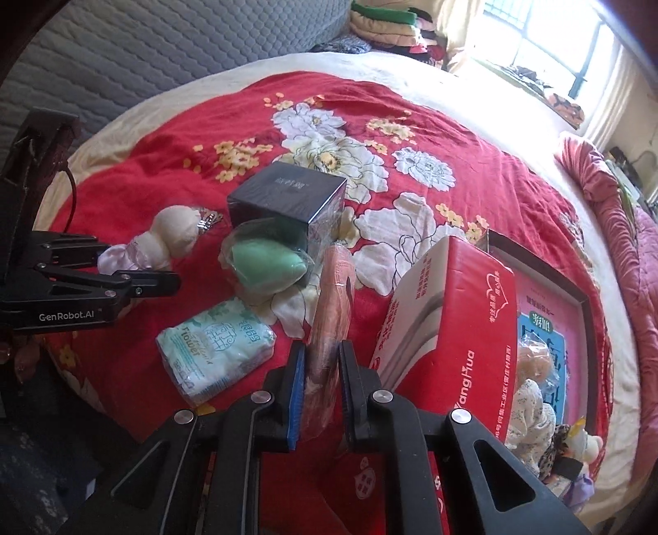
The bagged green sponge located at 267,264 from the red-and-white carton located at 452,321, distance? Answer: About 4.6 inches, straight-line.
Estimate the camera's range to the pale green tissue pack located at 214,342. Answer: 6.1 inches.
Distance of the dark box located at 288,198 relative to the surface at 300,130? Answer: Best guess: 10.1 inches.
How far do you reckon the pale green tissue pack located at 214,342 is from the surface at 306,398? Answer: Straight line: 3.1 inches.
Camera-to-surface at 332,64 range? Answer: The surface at 332,64 sits about 25.7 inches away.
Tell me the distance from the camera to the red-and-white carton located at 452,321. Answer: Maybe 4.5 inches.
Please report the distance between the lens and the bagged green sponge located at 267,264. Answer: Close to 6.5 inches.
